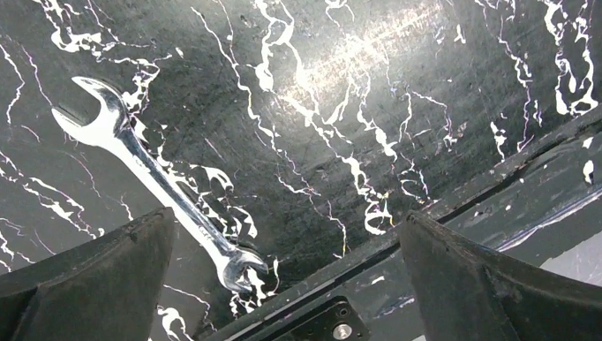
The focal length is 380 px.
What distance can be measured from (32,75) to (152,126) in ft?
0.279

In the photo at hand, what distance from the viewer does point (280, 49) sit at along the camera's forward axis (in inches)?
11.18

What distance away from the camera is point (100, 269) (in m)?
0.092

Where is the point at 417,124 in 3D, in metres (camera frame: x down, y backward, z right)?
(-0.040, -0.330, 0.100)

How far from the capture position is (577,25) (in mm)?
325

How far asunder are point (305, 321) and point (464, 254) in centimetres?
32.0

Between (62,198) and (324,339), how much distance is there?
288 mm

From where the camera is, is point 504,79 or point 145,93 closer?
point 145,93

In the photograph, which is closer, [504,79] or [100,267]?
[100,267]

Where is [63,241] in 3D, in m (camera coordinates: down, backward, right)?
(0.058, -0.305, -0.195)

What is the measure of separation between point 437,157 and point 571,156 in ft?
0.488

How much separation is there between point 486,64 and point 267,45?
0.185m

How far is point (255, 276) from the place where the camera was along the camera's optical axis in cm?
35.7

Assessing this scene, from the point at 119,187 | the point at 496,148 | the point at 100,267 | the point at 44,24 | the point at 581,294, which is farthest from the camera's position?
the point at 496,148

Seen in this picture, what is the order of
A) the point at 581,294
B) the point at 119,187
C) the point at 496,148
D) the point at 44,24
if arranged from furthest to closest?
the point at 496,148
the point at 119,187
the point at 44,24
the point at 581,294

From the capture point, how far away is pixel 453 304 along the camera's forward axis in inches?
4.05

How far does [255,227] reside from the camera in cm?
33.7

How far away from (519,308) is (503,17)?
0.999ft

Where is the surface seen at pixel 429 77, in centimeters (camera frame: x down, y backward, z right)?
(-7.7, -31.6, 10.5)

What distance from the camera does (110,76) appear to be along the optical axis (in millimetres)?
266

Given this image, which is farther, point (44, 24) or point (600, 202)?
point (600, 202)

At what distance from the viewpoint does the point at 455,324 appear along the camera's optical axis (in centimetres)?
10.1

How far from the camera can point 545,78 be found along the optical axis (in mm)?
338
